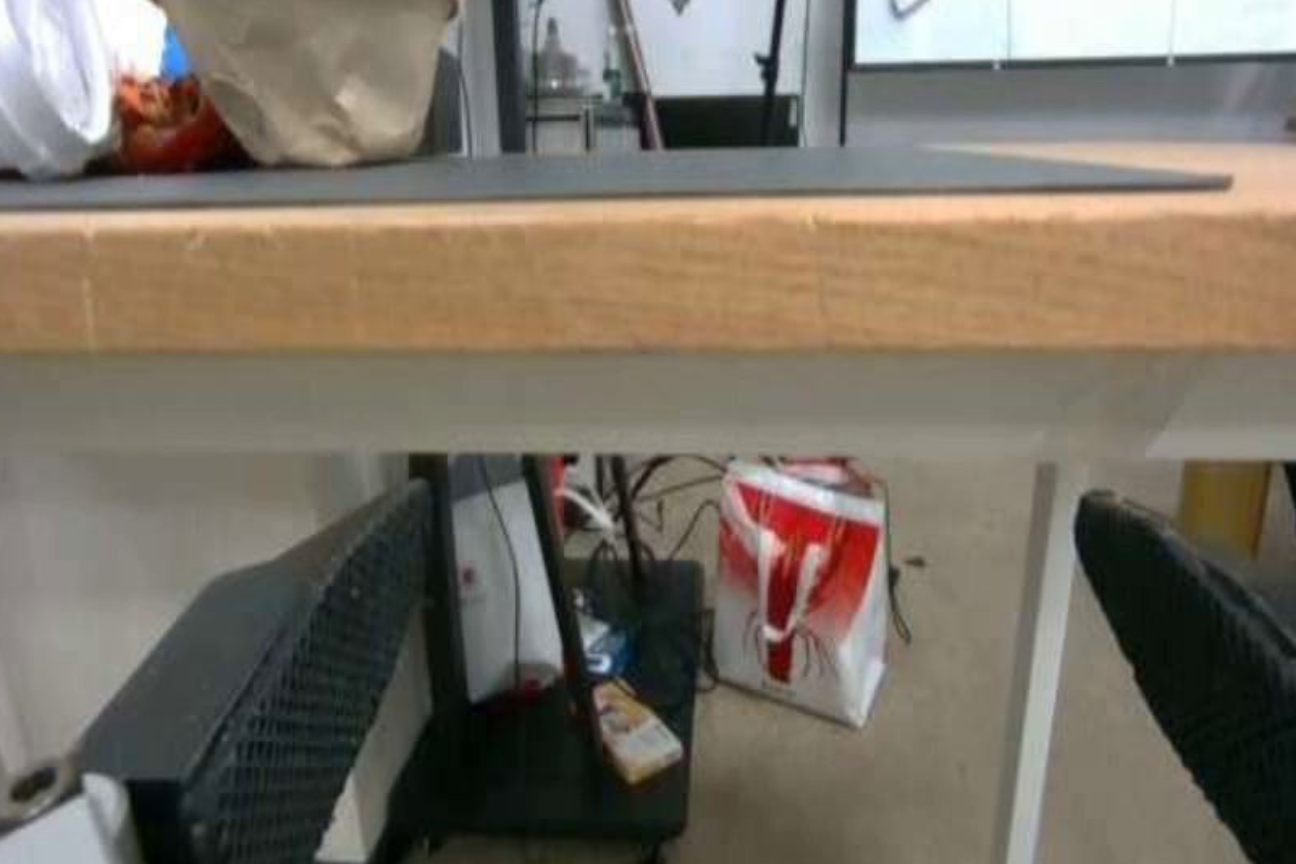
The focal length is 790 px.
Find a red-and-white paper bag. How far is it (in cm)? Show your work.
Pixel: (800, 608)
Endpoints: (713, 591), (890, 595)
Apparent size = sqrt((890 - 713)**2 + (595 - 591)**2) = 177 px
Actual size ~ 31.7 cm
Distance from the camera = focal length * actual size / apparent size = 790 * 31.7 / 177 = 141.5 cm
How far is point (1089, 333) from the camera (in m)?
0.14
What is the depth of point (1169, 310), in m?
0.14
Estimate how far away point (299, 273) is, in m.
0.16
